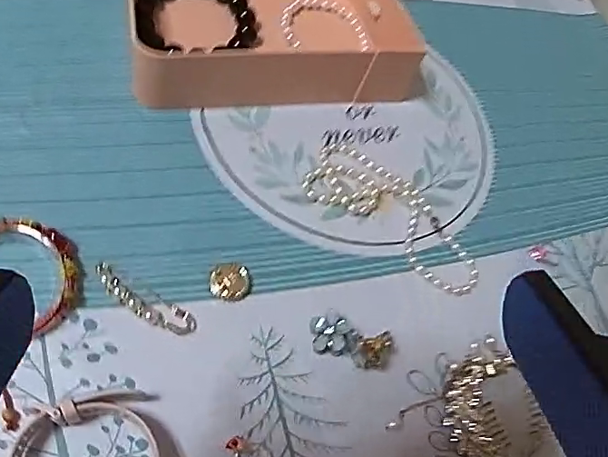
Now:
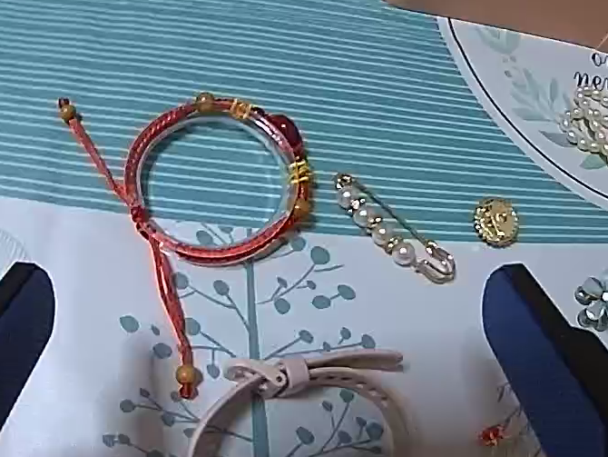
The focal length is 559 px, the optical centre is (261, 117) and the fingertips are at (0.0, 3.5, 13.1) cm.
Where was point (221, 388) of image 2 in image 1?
[27, 422]
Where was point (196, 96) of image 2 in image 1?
out of view
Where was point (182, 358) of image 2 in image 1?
[5, 404]
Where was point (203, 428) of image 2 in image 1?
[26, 449]
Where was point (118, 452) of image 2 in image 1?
out of view
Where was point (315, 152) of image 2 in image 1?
[86, 248]
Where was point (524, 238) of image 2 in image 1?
[257, 290]
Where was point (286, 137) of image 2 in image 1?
[55, 244]
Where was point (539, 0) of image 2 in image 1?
[279, 80]
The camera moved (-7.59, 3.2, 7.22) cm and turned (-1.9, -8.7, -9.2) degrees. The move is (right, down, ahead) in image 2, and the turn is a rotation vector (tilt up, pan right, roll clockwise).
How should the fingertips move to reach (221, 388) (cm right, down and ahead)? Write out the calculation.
Match in image 1: (27, 422)
Lens distortion: too large to triangulate
Estimated depth ≈ 15.1 cm
Right of the camera ≈ -1.2 cm
Down from the camera ≈ 8.0 cm
Offset = (right, down, depth) − fingertips = (-1.2, 8.0, 15.1) − (0.0, 3.5, 13.1) = (-1.2, 4.5, 2.0) cm
Between the fingers? no
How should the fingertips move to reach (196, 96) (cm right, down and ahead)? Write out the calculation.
Match in image 1: out of view, so can't triangulate
Estimated depth ≈ 20.1 cm
Right of the camera = (x − centre x) × depth / focal length = (196 − 261) × 20.1 / 559 = -2.3 cm
Down from the camera = (y − centre y) × depth / focal length = (96 − 117) × 20.1 / 559 = -0.8 cm
Offset = (right, down, depth) − fingertips = (-2.3, -0.8, 20.1) − (0.0, 3.5, 13.1) = (-2.3, -4.3, 7.0) cm
Between the fingers? no
